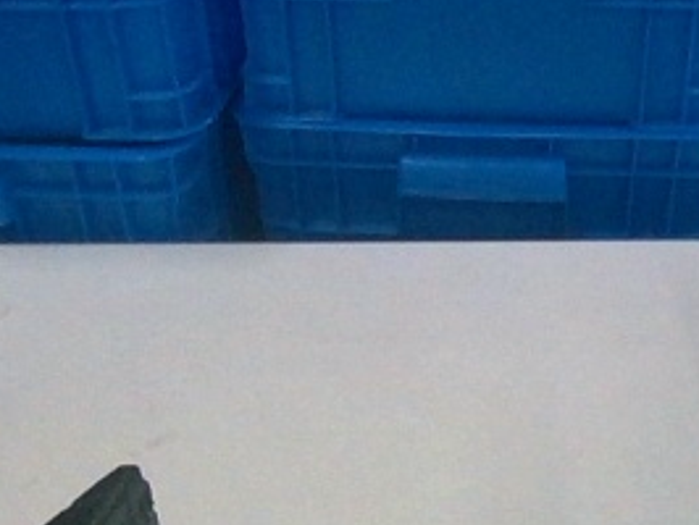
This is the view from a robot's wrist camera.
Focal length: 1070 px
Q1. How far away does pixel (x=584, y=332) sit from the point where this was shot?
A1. 535 mm

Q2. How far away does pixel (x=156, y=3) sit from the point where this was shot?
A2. 586 mm

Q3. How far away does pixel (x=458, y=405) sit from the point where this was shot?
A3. 496 mm

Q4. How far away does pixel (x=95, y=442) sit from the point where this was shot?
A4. 498 mm

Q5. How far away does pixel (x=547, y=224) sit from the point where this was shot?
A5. 658 mm

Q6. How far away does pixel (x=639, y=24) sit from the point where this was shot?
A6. 589 mm

